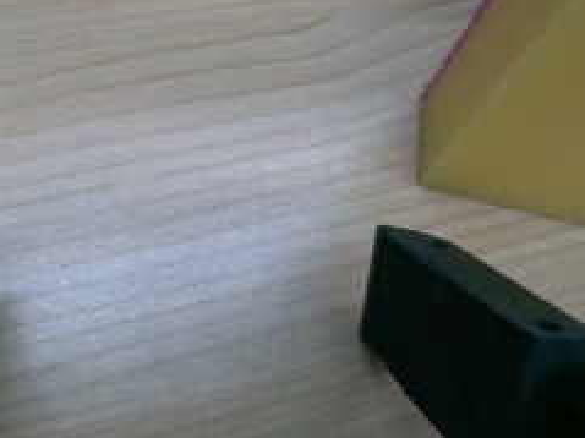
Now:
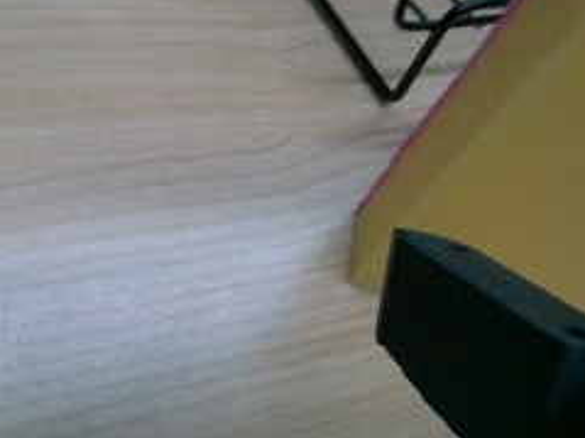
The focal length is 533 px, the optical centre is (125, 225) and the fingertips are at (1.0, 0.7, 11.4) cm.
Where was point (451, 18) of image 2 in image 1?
out of view
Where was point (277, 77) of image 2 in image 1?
out of view
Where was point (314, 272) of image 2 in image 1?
[371, 173]
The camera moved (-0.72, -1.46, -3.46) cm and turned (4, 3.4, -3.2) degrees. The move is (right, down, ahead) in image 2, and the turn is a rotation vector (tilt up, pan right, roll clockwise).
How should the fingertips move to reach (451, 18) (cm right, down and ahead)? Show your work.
Match in image 1: out of view, so can't triangulate
Estimated depth ≈ 17.1 cm
Right of the camera ≈ 10.6 cm
Down from the camera ≈ -6.7 cm
Offset = (right, down, depth) − fingertips = (10.6, -6.7, 17.1) − (1.0, 0.7, 11.4) = (9.6, -7.4, 5.7) cm
Is that point where the fingertips would close? no
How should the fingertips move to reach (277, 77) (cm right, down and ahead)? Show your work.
Match in image 1: out of view, so can't triangulate
Estimated depth ≈ 20.9 cm
Right of the camera = (x − centre x) × depth ÷ focal length = (277 − 125) × 20.9 ÷ 533 = 6.0 cm
Down from the camera = (y − centre y) × depth ÷ focal length = (77 − 225) × 20.9 ÷ 533 = -5.8 cm
Offset = (right, down, depth) − fingertips = (6.0, -5.8, 20.9) − (1.0, 0.7, 11.4) = (5.0, -6.5, 9.5) cm
Is that point where the fingertips would close? no
